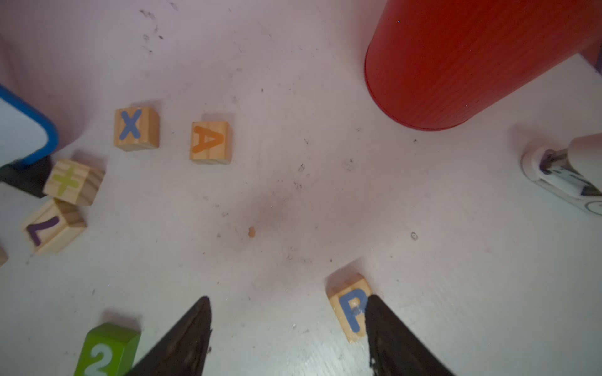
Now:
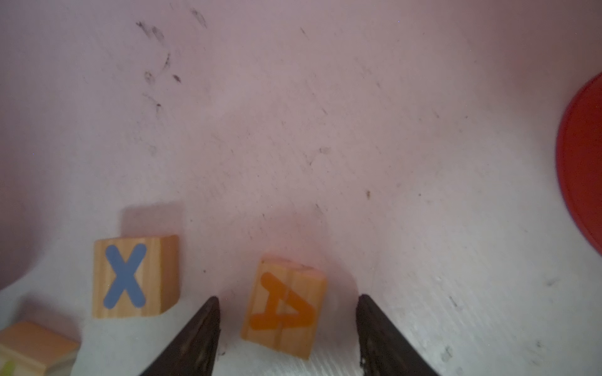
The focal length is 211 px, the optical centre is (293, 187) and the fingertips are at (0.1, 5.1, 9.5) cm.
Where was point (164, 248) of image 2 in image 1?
[151, 115]
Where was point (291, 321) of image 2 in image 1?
[212, 144]
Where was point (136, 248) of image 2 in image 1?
[136, 111]
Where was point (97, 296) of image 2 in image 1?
[116, 134]
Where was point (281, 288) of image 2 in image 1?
[204, 130]
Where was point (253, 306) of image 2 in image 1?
[193, 142]
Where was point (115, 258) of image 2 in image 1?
[125, 116]
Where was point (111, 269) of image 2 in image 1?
[123, 122]
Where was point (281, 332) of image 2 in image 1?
[208, 150]
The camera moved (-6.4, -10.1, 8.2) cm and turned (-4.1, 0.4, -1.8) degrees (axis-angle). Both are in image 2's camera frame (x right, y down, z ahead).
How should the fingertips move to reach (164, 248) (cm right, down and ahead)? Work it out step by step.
Match in image 1: (151, 115)
Lens distortion: small
With the camera's turn undone = (151, 115) rotated by (4.1, -0.4, 1.8) degrees = (147, 93)
Parallax in y = 93 - 248 = -155 px
Pixels from centre = 93 - 187 = -94 px
Depth = (focal length · move down - pixels from centre · move ahead) / parallax = (211 · (-10.1) - (-94) · 8.2) / (-155) = (-2131.1 - (-770.8)) / (-155) = -1360.3 / (-155) = 8.8 cm
Right of the camera = (x - centre x) · depth / focal length = (164 - 293) · 8.8 / 211 = -5.4 cm
Down from the camera = (y - centre y) · depth / focal length = (248 - 187) · 8.8 / 211 = 2.5 cm
From the fingertips = (right, down, depth) - fingertips = (-5.4, 2.5, 8.8) - (0.1, 5.1, 9.5) = (-5.5, -2.6, -0.7) cm
Between the fingers? no
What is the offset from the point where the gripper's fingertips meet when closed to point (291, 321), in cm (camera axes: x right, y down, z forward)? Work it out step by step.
Match in image 1: (212, 144)
Lens distortion: small
With the camera's turn undone = (212, 144) rotated by (4.1, -0.4, 1.8) degrees = (210, 125)
Parallax in y = 125 - 321 = -196 px
Pixels from centre = 125 - 187 = -62 px
Depth = (focal length · move down - pixels from centre · move ahead) / parallax = (211 · (-10.1) - (-62) · 8.2) / (-196) = (-2131.1 - (-508.4)) / (-196) = -1622.7 / (-196) = 8.3 cm
Right of the camera ≈ -0.1 cm
Down from the camera ≈ 4.9 cm
From the fingertips = (right, down, depth) - fingertips = (-0.1, 4.9, 8.3) - (0.1, 5.1, 9.5) = (-0.2, -0.2, -1.2) cm
Between the fingers? yes
